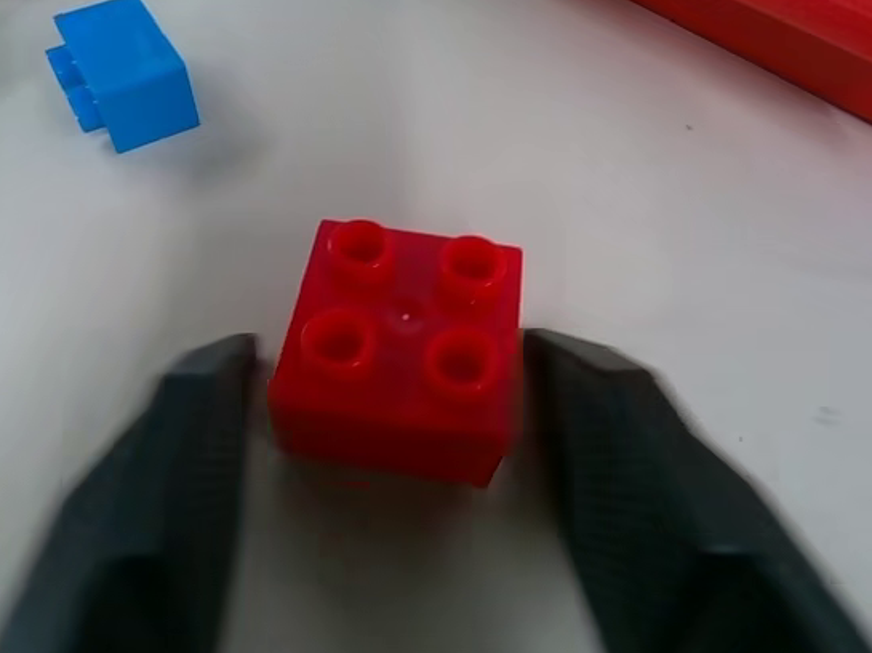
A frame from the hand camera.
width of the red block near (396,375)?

The red block near (396,375) has a width of 3.1 cm.

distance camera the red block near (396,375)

The camera sees the red block near (396,375) at a depth of 8.3 cm.

